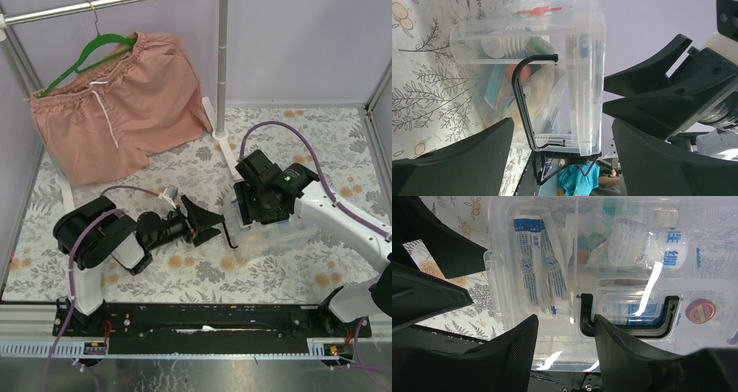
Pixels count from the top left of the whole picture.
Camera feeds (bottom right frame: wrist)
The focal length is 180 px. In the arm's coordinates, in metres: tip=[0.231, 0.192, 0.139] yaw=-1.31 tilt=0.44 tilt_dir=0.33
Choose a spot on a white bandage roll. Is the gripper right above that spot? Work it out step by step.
White bandage roll: at (637, 247)
Spot straight below the gripper: (566, 308)
Offset right in the picture ≈ 0.053 m
Offset up in the picture ≈ 0.057 m
Picture right, in the arm's axes = (cos(yaw), sin(yaw)) = (cos(-1.31), sin(-1.31)) = (0.258, -0.966)
Picture up, in the arm's axes = (-sin(yaw), cos(yaw)) = (0.966, 0.258)
Move = offset right × picture right + offset up × picture up = 0.053 × (0.258, -0.966) + 0.057 × (0.966, 0.258) = (0.069, -0.036) m
Goal = tip + move = (0.231, 0.192) + (0.069, -0.036) = (0.300, 0.156) m
Distance to move = √(0.069² + (-0.036)²) = 0.078 m
Lined up (within 0.02 m)? 0.078 ≥ 0.02, so no
